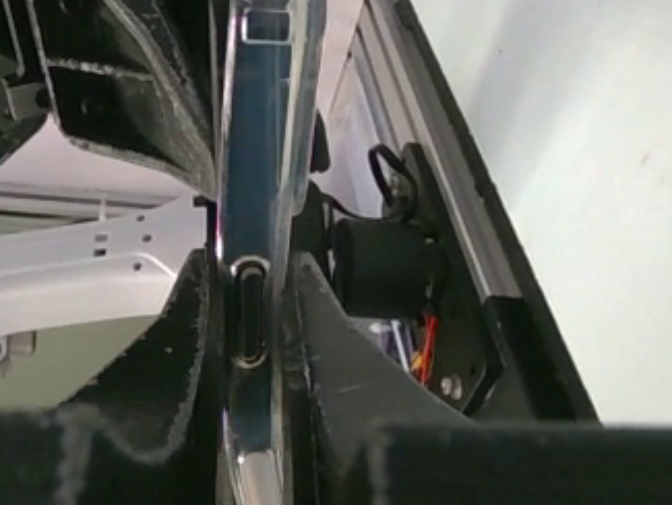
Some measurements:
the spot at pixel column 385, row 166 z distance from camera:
63 centimeters
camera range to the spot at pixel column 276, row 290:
12 centimeters
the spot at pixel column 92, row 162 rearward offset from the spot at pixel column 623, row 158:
47 centimeters
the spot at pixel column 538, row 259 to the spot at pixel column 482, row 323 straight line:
6 centimeters
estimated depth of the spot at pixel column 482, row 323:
46 centimeters
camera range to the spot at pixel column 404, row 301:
51 centimeters
